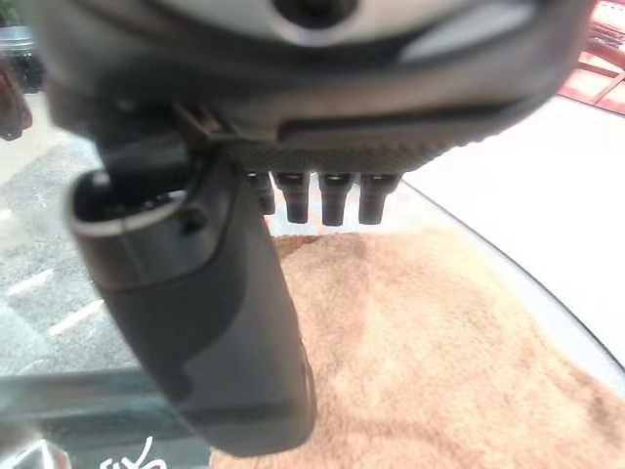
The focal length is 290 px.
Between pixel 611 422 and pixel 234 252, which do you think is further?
pixel 611 422

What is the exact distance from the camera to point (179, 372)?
0.225 ft

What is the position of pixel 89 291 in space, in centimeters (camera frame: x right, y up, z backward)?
(-16.4, -3.5, -21.7)

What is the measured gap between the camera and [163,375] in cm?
6.8

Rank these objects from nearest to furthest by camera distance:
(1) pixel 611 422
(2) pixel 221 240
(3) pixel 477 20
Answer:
(3) pixel 477 20 → (2) pixel 221 240 → (1) pixel 611 422

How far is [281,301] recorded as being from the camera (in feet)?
0.262

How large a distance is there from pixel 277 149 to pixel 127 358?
18.0cm

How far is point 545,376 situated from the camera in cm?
15.4

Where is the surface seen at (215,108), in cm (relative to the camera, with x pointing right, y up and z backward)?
(-1.7, 2.4, -5.3)

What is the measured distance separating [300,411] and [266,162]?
7.9 centimetres

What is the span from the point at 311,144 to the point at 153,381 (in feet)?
0.215

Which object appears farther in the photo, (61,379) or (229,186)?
(61,379)

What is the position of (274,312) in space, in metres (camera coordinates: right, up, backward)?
(-0.010, -0.018, -0.076)

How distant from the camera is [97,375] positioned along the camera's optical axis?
161 mm

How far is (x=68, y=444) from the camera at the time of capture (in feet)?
0.452

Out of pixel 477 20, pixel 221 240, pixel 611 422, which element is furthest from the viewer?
pixel 611 422

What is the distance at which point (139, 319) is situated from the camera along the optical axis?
0.195 feet

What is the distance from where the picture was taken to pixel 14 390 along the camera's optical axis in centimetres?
15.0

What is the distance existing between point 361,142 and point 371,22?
22 mm

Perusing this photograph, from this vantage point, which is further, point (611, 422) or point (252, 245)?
point (611, 422)

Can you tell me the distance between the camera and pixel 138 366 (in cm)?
16.5

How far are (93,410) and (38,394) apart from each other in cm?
3.3
